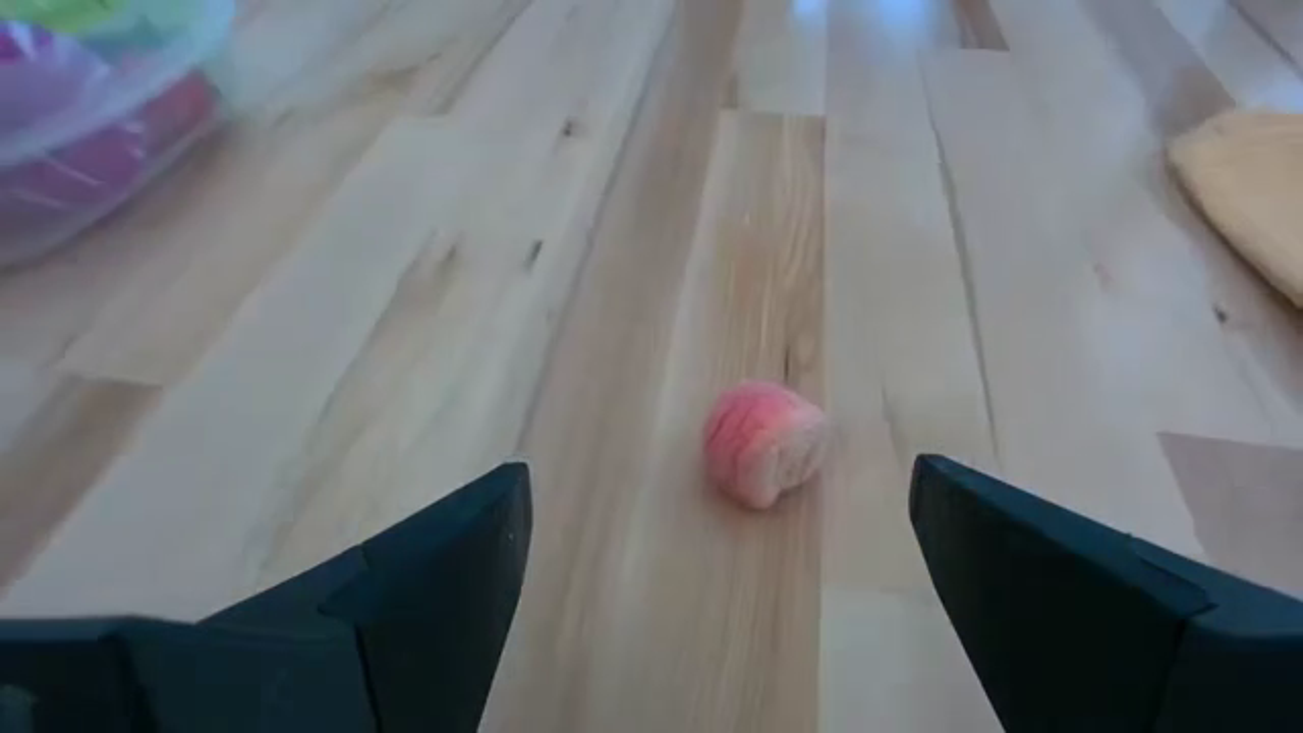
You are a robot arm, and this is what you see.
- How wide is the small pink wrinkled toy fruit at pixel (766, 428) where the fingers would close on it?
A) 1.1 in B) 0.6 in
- A
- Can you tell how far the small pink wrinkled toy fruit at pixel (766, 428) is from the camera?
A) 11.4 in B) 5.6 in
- B
